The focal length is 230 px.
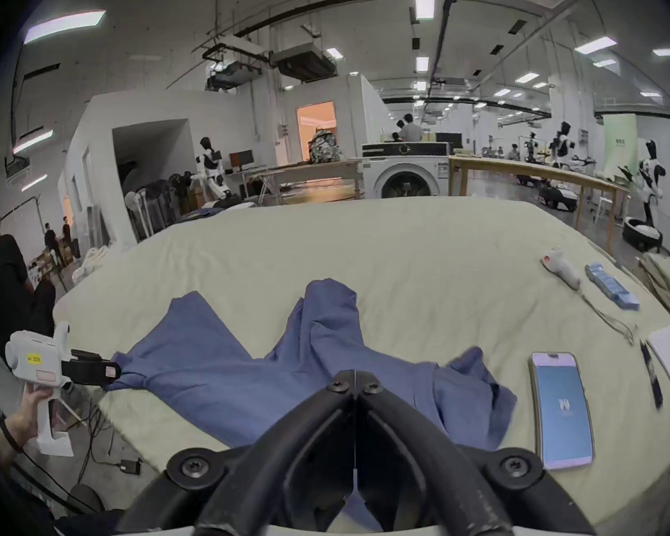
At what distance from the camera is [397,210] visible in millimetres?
846

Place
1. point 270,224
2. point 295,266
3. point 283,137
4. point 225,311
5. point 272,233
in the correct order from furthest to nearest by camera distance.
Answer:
point 283,137 → point 270,224 → point 272,233 → point 295,266 → point 225,311

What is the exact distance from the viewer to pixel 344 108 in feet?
17.63

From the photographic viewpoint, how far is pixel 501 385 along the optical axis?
17.7cm

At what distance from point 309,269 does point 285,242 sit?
21.0 cm

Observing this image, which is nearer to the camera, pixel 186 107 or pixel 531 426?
pixel 531 426

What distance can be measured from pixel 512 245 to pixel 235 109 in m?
6.92

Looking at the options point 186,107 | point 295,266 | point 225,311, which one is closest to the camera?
point 225,311

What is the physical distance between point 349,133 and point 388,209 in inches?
234.12

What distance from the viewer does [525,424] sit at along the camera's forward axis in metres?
0.14

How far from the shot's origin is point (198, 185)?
4439 mm

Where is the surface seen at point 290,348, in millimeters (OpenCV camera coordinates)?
(-63, 110, 302)

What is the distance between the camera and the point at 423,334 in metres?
0.29

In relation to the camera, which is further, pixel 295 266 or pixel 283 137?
pixel 283 137

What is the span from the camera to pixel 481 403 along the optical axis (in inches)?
6.84

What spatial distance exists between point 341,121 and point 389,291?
661.3 cm

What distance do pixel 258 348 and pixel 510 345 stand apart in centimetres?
35.5

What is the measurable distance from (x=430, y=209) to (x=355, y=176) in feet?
3.29

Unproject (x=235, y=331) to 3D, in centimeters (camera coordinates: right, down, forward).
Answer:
(-16.6, 10.4, 35.4)

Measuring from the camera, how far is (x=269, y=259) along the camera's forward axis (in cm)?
58.0

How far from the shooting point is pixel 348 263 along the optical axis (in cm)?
50.7

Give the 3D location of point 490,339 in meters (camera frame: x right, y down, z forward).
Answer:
(0.208, 0.097, 0.256)
